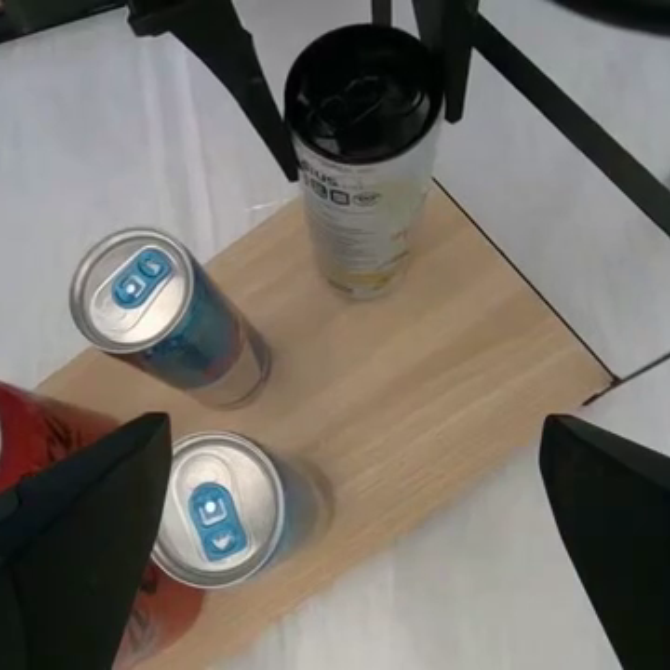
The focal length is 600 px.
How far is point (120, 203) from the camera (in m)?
0.455
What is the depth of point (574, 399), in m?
0.313
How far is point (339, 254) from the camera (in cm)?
28.6
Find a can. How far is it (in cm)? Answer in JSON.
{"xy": [363, 86], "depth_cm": 21.0}
